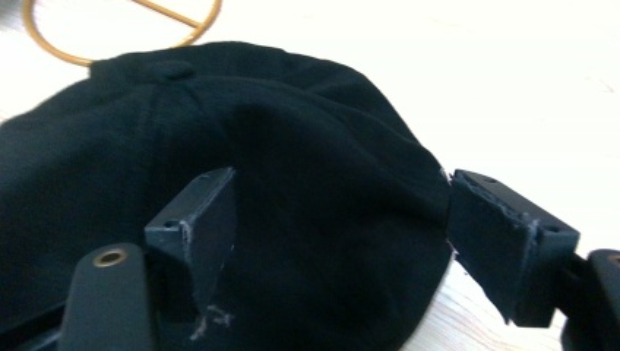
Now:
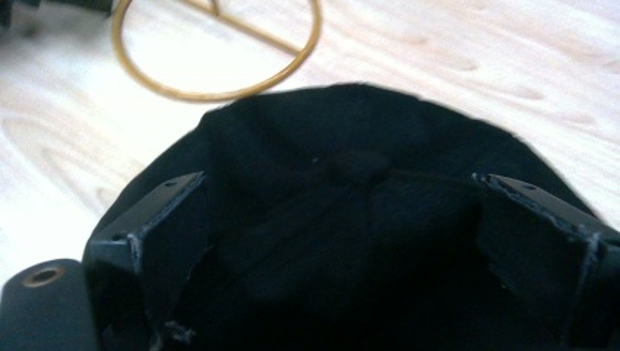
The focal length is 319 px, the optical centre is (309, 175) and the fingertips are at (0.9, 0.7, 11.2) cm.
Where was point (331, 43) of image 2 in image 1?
[229, 17]
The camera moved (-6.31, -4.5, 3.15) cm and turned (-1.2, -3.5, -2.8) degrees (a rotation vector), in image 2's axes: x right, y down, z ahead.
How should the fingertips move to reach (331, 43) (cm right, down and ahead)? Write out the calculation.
Match in image 1: (229, 17)
Lens distortion: small
With the camera's turn undone = (229, 17) rotated by (1.2, 3.5, 2.8) degrees = (257, 7)
Shift in x = 257 - 331 = -74 px
Pixels from centre = 257 - 309 = -52 px
Depth = (focal length * move right - pixels from centre * move ahead) / shift = (319 * (-6.31) - (-52) * 3.15) / (-74) = (-2012.89 - (-163.8)) / (-74) = -1849.09 / (-74) = 25.0 cm
Right of the camera = (x - centre x) * depth / focal length = (331 - 309) * 25.0 / 319 = 1.7 cm
Down from the camera = (y - centre y) * depth / focal length = (43 - 175) * 25.0 / 319 = -10.3 cm
Offset = (right, down, depth) - fingertips = (1.7, -10.3, 25.0) - (0.9, 0.7, 11.2) = (0.8, -11.0, 13.8) cm
If I closed now, would that point be between the fingertips? no
